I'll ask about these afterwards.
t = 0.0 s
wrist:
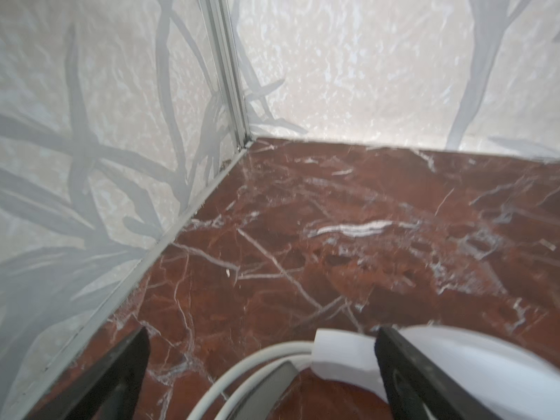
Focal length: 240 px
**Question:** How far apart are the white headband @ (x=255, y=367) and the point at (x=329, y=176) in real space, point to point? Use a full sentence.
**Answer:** The 3D distance between the white headband @ (x=255, y=367) and the point at (x=329, y=176) comes to 26.0 centimeters.

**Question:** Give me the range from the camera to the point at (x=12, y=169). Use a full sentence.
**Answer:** The range from the camera to the point at (x=12, y=169) is 20.1 centimeters.

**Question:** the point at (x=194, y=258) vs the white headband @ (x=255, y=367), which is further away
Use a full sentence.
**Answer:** Of the point at (x=194, y=258) and the white headband @ (x=255, y=367), the one with the larger depth is the point at (x=194, y=258).

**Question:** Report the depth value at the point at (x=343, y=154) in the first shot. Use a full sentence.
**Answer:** The point at (x=343, y=154) in the first shot sits 40.4 centimeters from the camera.

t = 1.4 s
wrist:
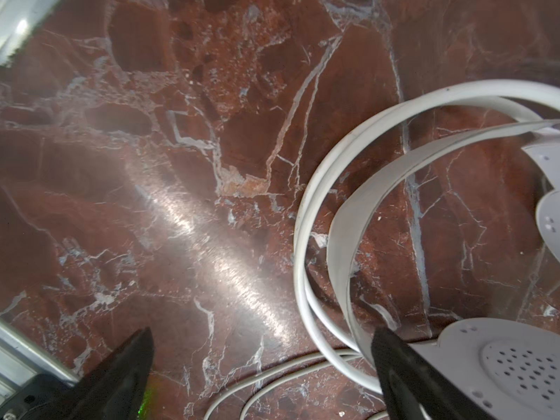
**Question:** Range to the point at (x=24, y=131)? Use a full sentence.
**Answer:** From the lens, the point at (x=24, y=131) is about 13.2 centimeters away.

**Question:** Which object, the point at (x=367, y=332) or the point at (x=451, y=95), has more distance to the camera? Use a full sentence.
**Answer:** Of the point at (x=367, y=332) and the point at (x=451, y=95), the one with the larger depth is the point at (x=367, y=332).

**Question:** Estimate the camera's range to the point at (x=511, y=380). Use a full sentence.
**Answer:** The distance from the camera to the point at (x=511, y=380) comes out to 15.6 centimeters.

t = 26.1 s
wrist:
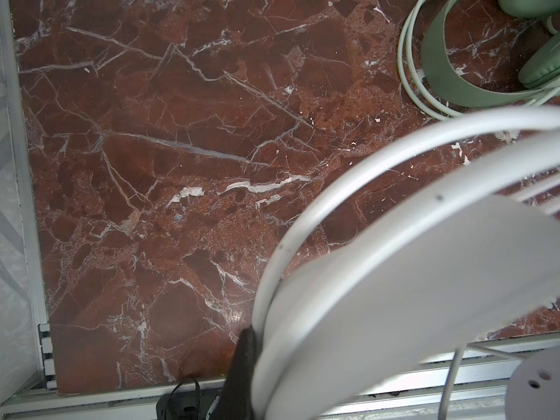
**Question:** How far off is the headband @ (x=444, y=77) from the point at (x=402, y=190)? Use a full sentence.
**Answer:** The estimated distance from the headband @ (x=444, y=77) to the point at (x=402, y=190) is 13.3 centimeters.

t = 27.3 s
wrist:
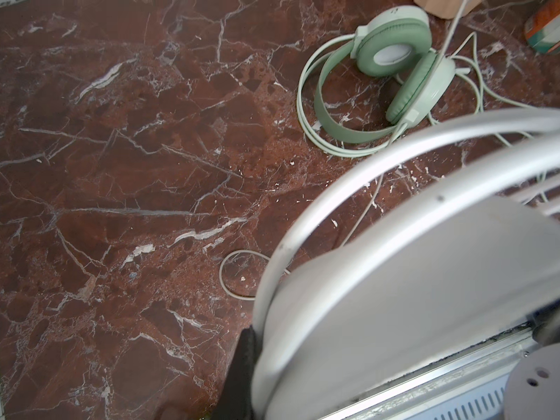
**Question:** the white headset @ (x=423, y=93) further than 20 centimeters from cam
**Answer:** Yes

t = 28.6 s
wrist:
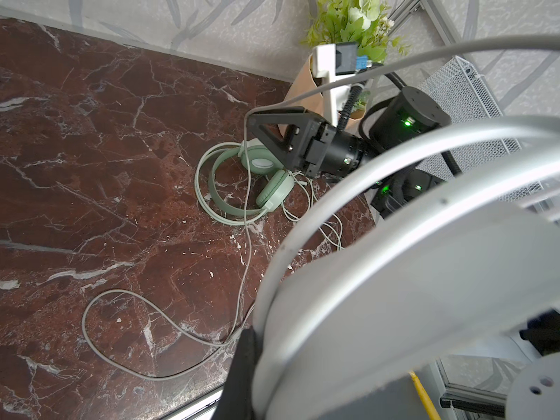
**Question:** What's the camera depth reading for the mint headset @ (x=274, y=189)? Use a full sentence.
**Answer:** Looking through the camera, the mint headset @ (x=274, y=189) is about 51.3 centimeters away.

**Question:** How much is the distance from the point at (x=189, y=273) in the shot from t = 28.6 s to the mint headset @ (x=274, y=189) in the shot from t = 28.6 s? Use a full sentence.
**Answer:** In the real scene, the point at (x=189, y=273) in the shot from t = 28.6 s and the mint headset @ (x=274, y=189) in the shot from t = 28.6 s are separated by 23.6 centimeters, point to point.

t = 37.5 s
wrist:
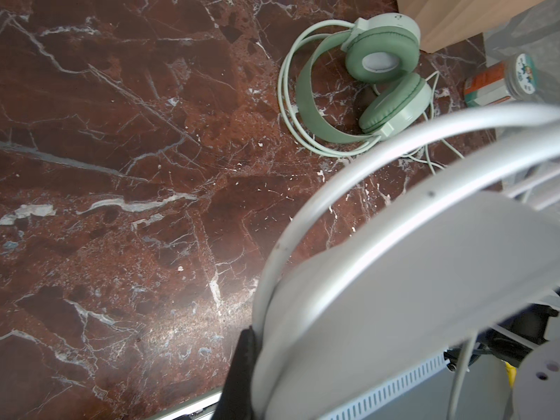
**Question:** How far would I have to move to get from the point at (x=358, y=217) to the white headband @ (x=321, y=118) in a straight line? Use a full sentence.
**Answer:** Measured in 3D, the distance from the point at (x=358, y=217) to the white headband @ (x=321, y=118) is 17.1 centimeters.

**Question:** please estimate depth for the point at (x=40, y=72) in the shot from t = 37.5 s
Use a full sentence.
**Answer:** The camera sees the point at (x=40, y=72) in the shot from t = 37.5 s at a depth of 22.8 centimeters.

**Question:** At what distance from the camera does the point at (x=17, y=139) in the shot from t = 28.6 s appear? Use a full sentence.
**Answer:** The camera is separated from the point at (x=17, y=139) in the shot from t = 28.6 s by 35.6 centimeters.

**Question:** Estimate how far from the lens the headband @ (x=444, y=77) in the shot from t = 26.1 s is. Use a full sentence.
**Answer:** From the lens, the headband @ (x=444, y=77) in the shot from t = 26.1 s is about 30.0 centimeters away.

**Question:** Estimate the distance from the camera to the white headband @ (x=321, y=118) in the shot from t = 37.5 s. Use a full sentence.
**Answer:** The distance from the camera to the white headband @ (x=321, y=118) in the shot from t = 37.5 s comes out to 32.9 centimeters.

